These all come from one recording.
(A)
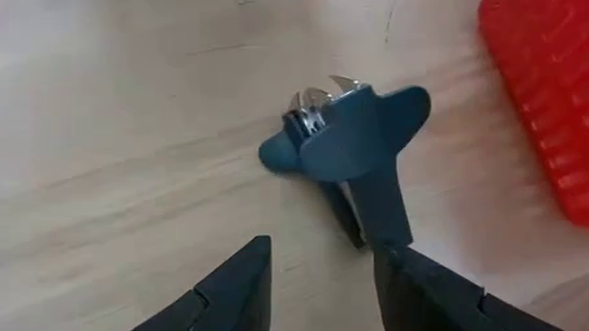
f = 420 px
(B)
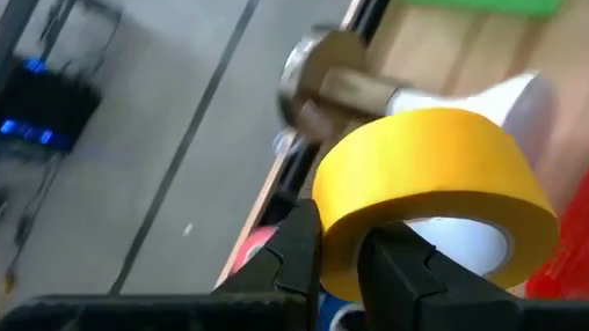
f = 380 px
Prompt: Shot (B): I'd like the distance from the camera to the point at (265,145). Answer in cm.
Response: approximately 158.9cm

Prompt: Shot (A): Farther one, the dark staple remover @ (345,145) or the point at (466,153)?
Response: the point at (466,153)

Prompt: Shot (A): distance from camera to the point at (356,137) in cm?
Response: approximately 10.5cm

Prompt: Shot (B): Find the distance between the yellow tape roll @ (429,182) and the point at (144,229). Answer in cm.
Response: approximately 204.5cm

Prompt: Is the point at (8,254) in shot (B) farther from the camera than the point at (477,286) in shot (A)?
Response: yes

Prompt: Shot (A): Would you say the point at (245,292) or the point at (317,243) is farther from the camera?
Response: the point at (317,243)

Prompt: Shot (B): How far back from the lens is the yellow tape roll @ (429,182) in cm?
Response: approximately 7.4cm

